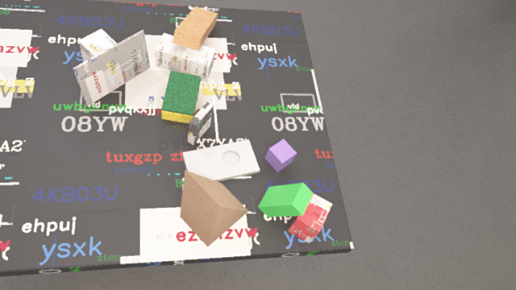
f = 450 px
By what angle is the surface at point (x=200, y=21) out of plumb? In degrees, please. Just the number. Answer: 66
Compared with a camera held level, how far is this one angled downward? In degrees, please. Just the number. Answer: 58
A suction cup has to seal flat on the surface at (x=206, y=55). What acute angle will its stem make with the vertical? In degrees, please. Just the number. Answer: 0
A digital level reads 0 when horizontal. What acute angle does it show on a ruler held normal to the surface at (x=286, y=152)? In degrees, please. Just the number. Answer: 90
